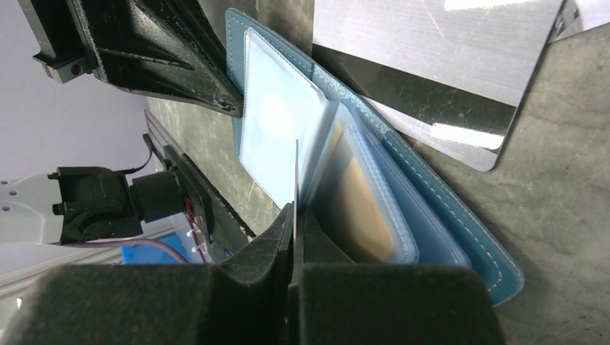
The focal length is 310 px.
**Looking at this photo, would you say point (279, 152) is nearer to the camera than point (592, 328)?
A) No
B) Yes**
A

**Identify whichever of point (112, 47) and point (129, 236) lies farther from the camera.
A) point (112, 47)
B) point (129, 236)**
B

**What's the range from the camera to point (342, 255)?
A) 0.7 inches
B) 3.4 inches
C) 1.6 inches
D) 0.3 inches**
B

